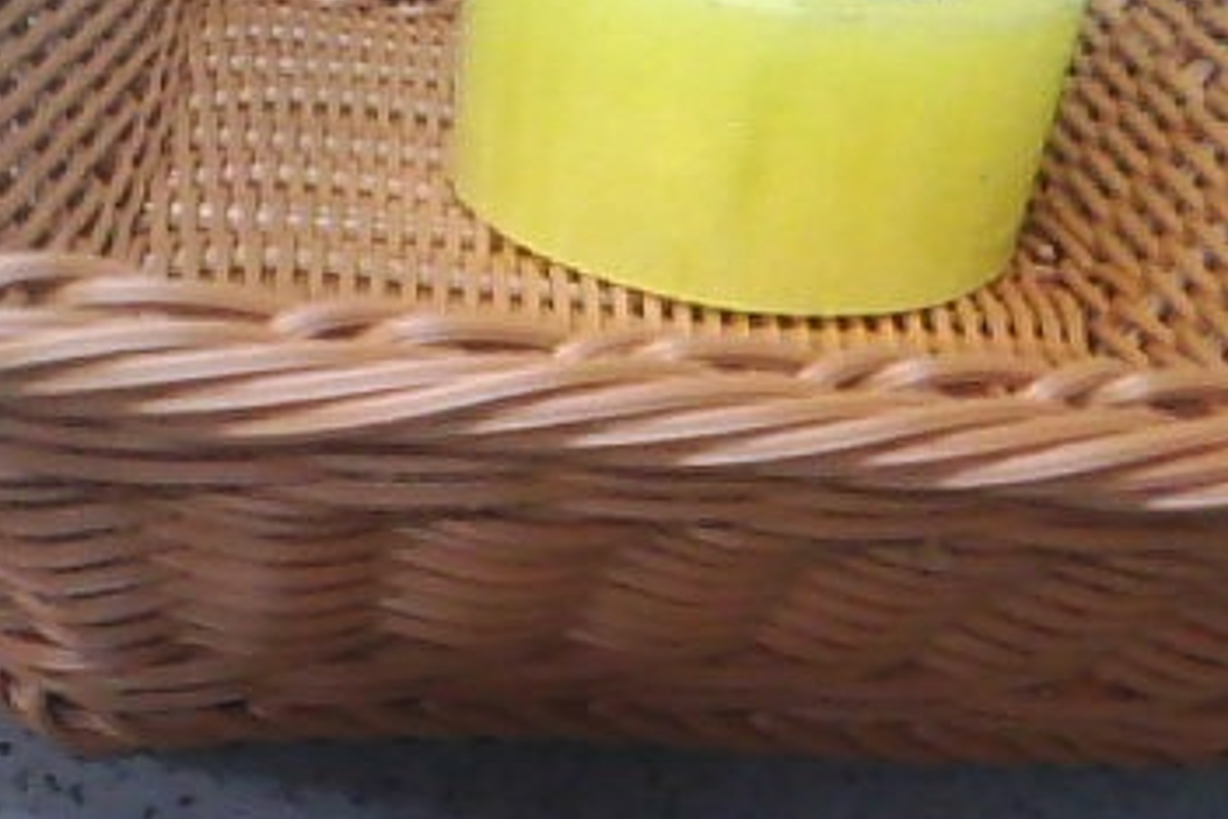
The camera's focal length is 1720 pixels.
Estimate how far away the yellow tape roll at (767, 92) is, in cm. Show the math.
Actual size ≈ 10.4 cm
Opposite edges: (456, 106), (1054, 106)
Size in pixels = 1054 − 456 = 598 px
Distance from the camera = focal length × actual size / size in pixels = 1720 × 10.4 / 598 = 29.9 cm
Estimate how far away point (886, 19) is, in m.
0.272
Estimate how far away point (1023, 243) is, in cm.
33.7
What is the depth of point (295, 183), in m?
0.322
